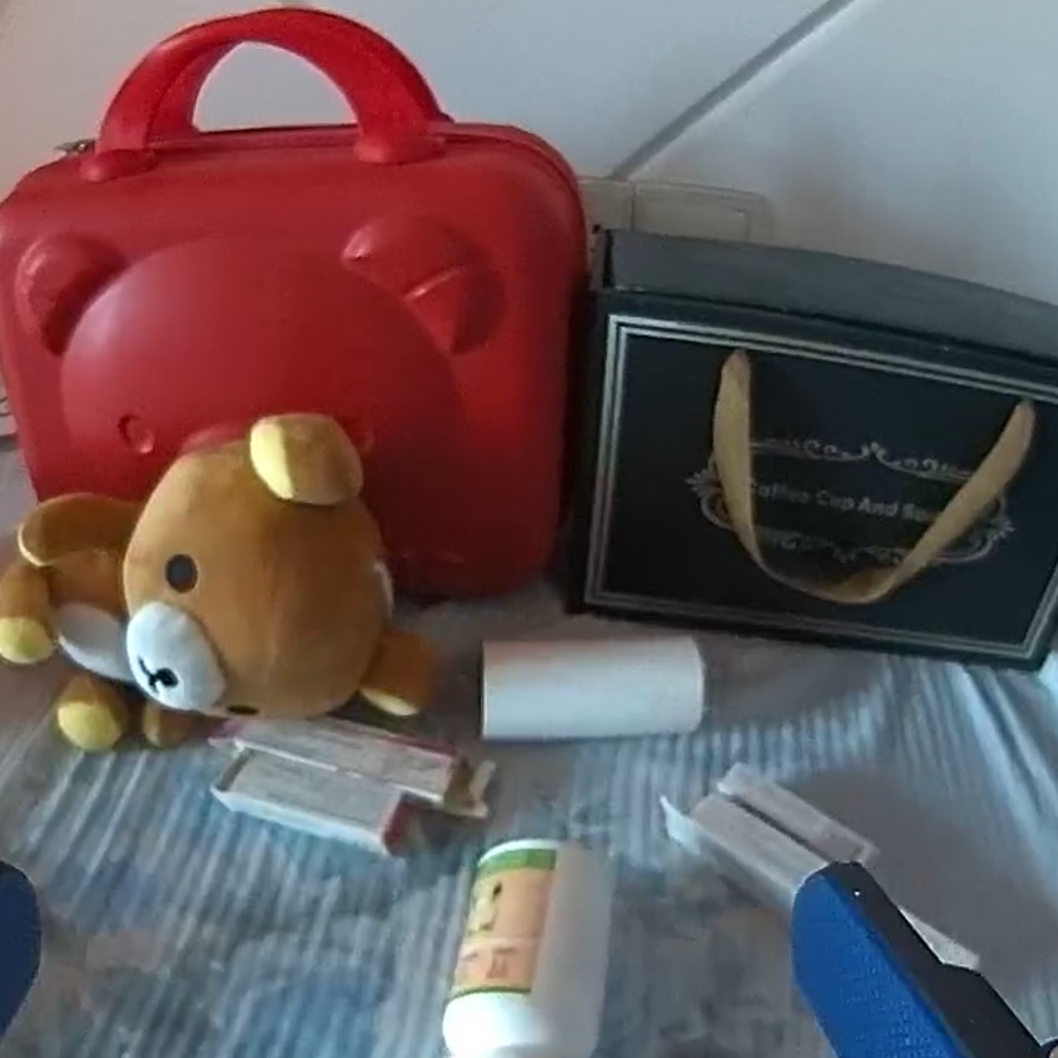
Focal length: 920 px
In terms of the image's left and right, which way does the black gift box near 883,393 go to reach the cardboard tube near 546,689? Left
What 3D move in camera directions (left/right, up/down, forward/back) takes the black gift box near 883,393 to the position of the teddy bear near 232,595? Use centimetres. 27.6 cm to the left, 8.9 cm down, 1.8 cm back
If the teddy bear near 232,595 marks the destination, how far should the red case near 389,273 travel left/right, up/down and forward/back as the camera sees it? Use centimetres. 5.9 cm to the left, 13.2 cm down, 1.8 cm back
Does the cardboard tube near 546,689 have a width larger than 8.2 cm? No
